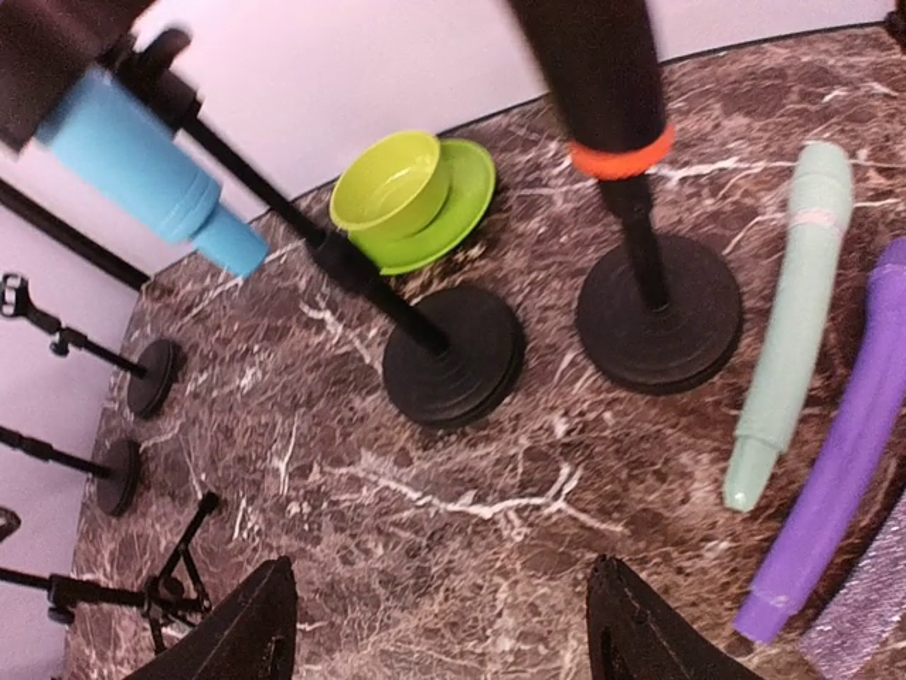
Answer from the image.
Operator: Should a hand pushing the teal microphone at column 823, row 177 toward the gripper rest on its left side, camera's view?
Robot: no
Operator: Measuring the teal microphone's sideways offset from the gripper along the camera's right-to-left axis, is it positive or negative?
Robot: negative
